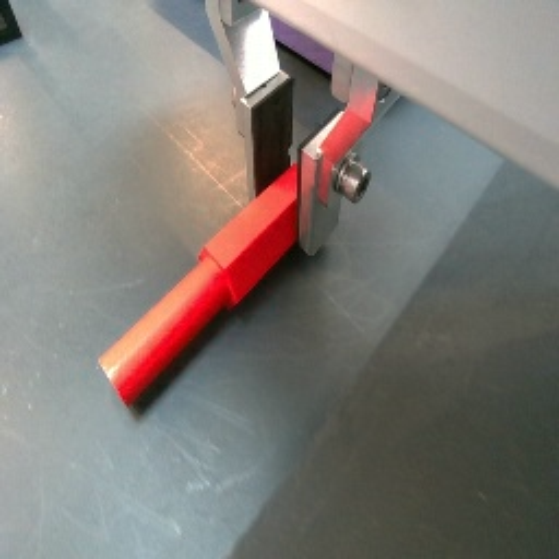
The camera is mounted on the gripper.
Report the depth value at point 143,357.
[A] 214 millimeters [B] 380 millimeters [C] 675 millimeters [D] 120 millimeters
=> [D]
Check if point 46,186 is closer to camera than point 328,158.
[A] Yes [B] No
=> [B]
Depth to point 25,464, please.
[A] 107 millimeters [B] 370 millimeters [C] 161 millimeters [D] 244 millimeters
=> [A]
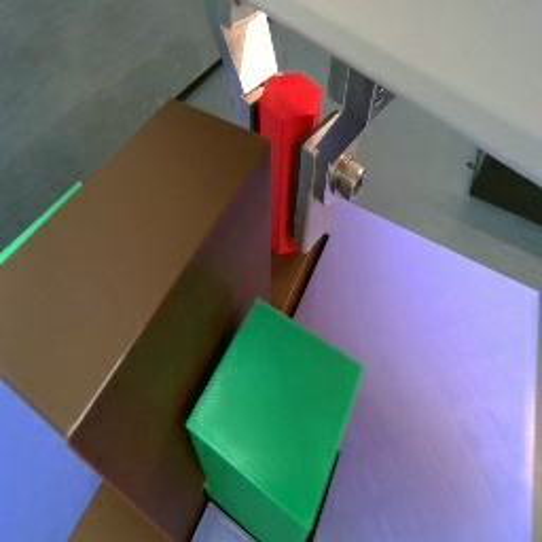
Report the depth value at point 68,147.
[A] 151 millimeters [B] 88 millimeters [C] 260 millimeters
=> [C]
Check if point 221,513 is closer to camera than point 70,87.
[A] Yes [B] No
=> [A]
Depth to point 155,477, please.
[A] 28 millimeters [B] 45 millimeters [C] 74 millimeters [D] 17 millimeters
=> [C]
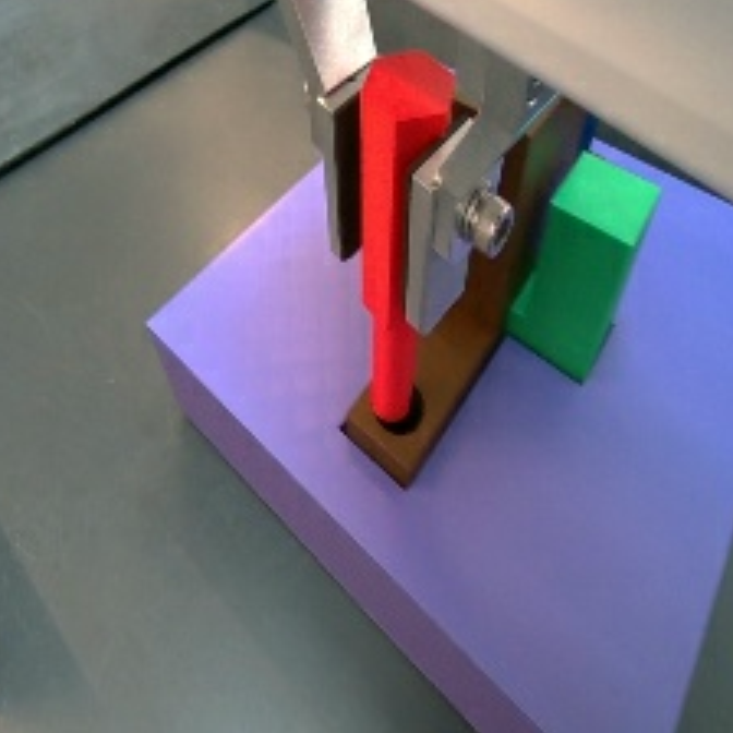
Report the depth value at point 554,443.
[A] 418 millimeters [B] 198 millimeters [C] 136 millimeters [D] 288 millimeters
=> [B]
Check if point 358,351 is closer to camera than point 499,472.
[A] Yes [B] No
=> [B]
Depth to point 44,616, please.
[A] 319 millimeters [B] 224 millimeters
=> [B]
